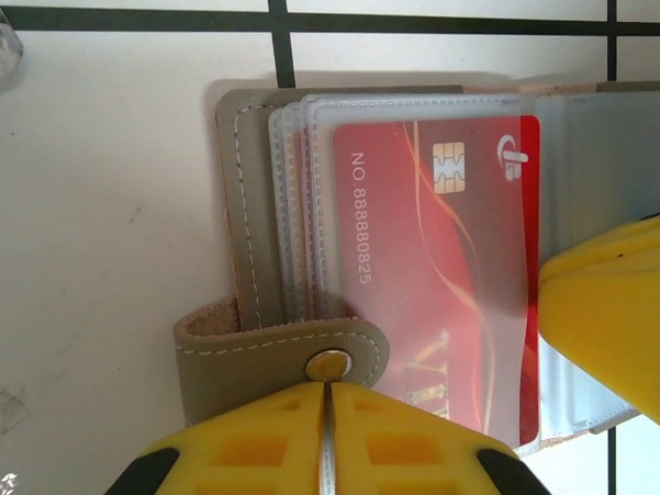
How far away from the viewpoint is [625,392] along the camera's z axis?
8.6 cm

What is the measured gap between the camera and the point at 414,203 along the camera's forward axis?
0.094 meters

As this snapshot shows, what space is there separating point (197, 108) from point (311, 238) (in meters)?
0.034

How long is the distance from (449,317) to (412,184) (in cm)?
3.2

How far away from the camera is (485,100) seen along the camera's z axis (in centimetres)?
10.0

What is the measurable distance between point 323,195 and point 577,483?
13.2 centimetres

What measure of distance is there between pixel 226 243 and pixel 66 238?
2.9cm

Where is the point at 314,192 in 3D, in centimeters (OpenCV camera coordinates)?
(-0.3, -1.1, 8.7)

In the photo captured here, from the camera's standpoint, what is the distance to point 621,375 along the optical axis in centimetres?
8.6

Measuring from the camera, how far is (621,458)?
0.150 meters

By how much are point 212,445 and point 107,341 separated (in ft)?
0.107

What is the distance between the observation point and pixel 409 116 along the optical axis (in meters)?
0.093

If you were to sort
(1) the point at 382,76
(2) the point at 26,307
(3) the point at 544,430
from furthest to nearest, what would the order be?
(3) the point at 544,430 > (1) the point at 382,76 > (2) the point at 26,307

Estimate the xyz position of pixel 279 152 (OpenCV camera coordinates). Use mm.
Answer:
(-10, -19, 85)

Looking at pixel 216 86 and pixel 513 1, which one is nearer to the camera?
pixel 216 86

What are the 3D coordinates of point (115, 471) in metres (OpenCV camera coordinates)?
(-0.044, 0.045, 0.087)

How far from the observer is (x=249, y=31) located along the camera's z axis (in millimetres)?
86

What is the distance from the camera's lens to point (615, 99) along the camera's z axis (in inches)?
4.65

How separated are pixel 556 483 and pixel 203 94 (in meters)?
0.153

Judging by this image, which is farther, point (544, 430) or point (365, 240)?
point (544, 430)

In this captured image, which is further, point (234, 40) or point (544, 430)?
point (544, 430)

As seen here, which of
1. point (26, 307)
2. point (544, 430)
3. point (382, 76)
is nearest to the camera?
point (26, 307)

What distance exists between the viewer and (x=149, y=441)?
0.089 m
